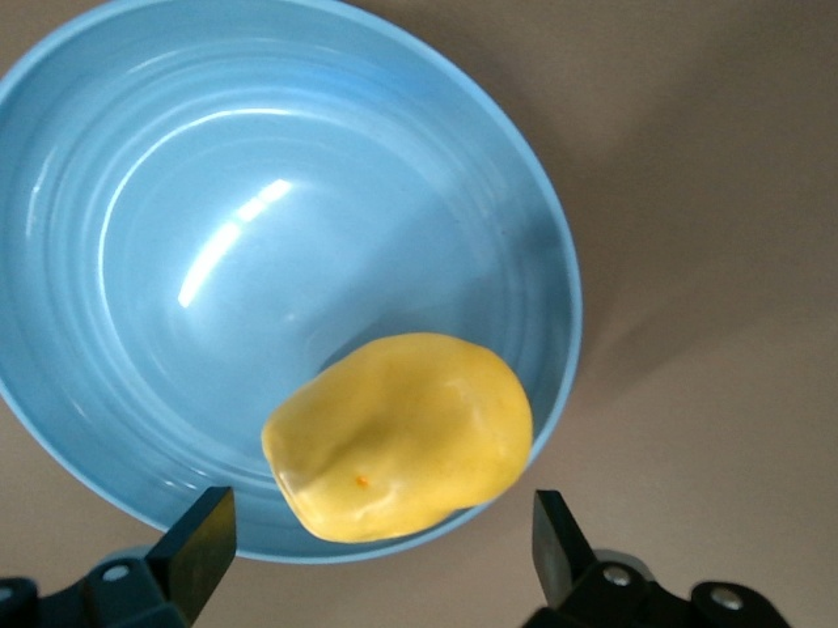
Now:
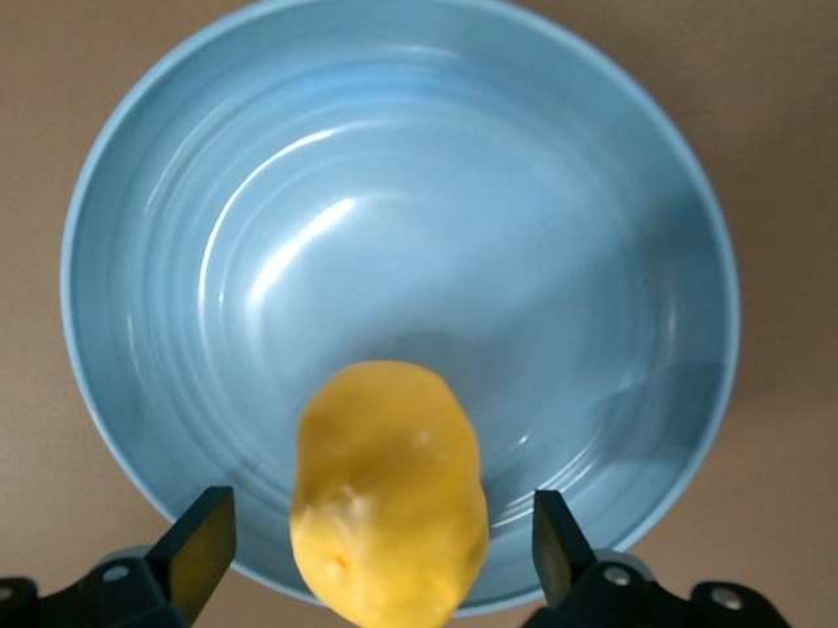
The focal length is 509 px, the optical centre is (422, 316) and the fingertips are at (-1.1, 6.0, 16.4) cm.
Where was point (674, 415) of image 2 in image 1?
[547, 345]
